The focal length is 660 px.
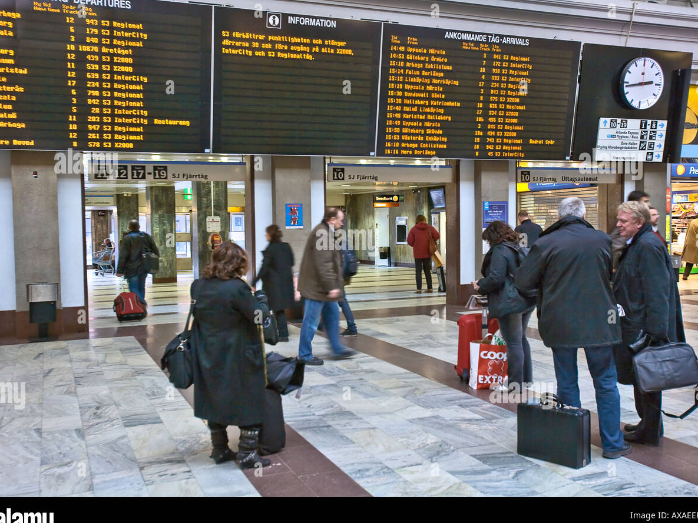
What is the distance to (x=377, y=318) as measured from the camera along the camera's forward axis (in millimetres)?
10914

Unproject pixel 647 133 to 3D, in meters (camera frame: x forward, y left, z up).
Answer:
(12.16, -5.45, 2.35)

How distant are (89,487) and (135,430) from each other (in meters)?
1.14

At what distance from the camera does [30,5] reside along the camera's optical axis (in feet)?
27.6

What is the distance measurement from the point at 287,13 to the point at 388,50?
165 cm

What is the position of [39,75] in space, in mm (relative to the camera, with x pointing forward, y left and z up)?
(8602, 4002, 2408)

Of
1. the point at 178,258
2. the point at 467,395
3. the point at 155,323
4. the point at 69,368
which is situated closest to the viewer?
the point at 467,395

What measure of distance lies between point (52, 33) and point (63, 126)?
1.18 meters

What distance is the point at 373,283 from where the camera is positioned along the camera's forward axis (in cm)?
1815

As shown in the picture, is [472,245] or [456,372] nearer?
[456,372]

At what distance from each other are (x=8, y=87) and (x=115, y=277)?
1492cm

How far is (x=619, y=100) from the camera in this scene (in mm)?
11767

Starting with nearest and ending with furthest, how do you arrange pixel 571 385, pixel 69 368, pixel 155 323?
pixel 571 385, pixel 69 368, pixel 155 323

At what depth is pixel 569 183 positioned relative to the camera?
13.2 metres

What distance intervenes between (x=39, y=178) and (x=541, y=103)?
26.5 ft

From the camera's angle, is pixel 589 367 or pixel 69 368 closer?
pixel 589 367

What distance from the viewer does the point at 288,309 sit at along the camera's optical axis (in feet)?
35.0

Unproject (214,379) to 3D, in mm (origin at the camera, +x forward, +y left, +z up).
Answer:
(4116, 839, -736)

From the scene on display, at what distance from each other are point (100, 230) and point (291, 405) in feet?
89.9

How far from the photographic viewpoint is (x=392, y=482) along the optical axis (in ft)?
13.0

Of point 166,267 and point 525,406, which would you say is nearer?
point 525,406

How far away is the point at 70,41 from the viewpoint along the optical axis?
8655mm

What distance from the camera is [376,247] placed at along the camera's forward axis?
90.5 feet
